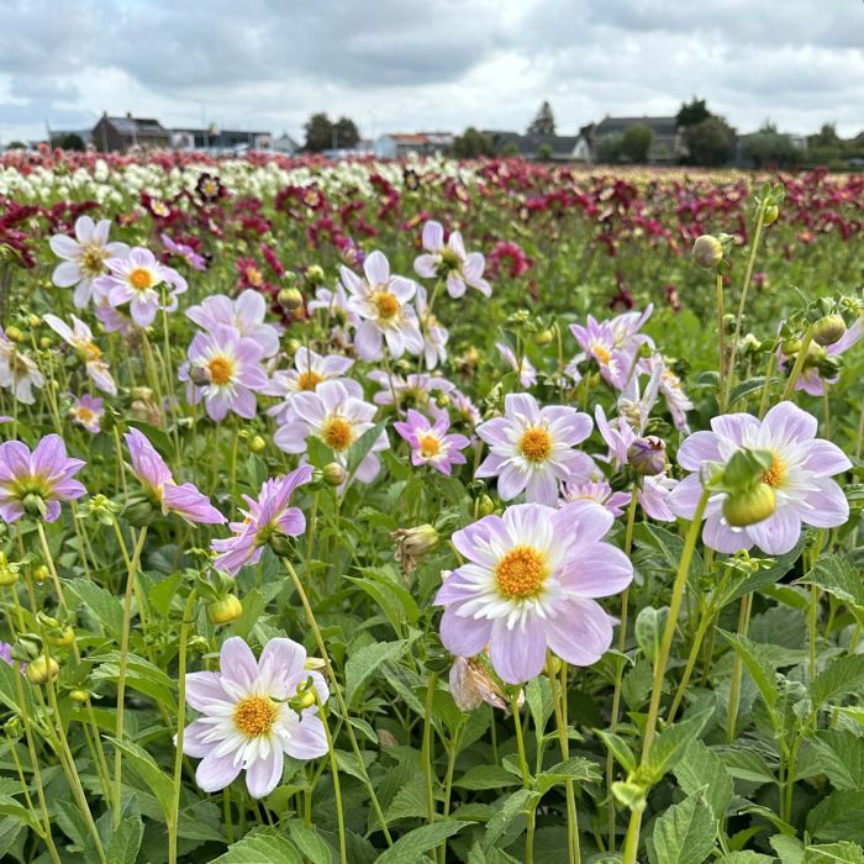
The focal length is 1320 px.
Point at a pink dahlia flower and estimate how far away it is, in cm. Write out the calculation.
Location: (533, 588)
Edge pixels: (444, 644), (610, 526)
Apparent size = sqrt((610 - 444)^2 + (644 - 526)^2) = 204 px
Real size ≈ 10.2 cm
Distance from the camera = focal length * real size / apparent size = 1320 * 10.2 / 204 = 66.0 cm
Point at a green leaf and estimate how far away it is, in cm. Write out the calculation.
Location: (420, 842)
Edge pixels: (378, 863), (469, 822)
Apparent size = sqrt((469 - 378)^2 + (863 - 822)^2) = 100 px
Real size ≈ 5.6 cm
Distance from the camera = focal length * real size / apparent size = 1320 * 5.6 / 100 = 73.9 cm
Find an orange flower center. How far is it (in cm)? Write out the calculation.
Location: (521, 573)
Edge pixels: (505, 596), (536, 549)
Apparent size = sqrt((536 - 505)^2 + (596 - 549)^2) = 56 px
Real size ≈ 2.8 cm
Distance from the camera = focal length * real size / apparent size = 1320 * 2.8 / 56 = 66.0 cm
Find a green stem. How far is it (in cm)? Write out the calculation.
Location: (340, 699)
Edge pixels: (285, 558), (391, 844)
Apparent size = sqrt((391 - 285)^2 + (844 - 558)^2) = 305 px
Real size ≈ 16.4 cm
Distance from the camera = focal length * real size / apparent size = 1320 * 16.4 / 305 = 71.0 cm
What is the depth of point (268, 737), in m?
0.760
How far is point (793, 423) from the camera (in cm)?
74.5
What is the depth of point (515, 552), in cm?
66.6
